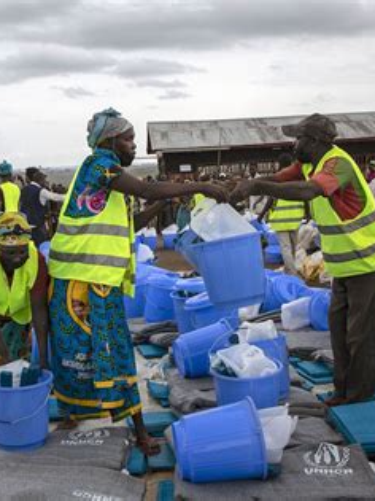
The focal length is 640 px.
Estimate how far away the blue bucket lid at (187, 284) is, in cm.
545.9
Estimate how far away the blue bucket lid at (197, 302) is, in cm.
499.4
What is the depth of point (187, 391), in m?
4.133
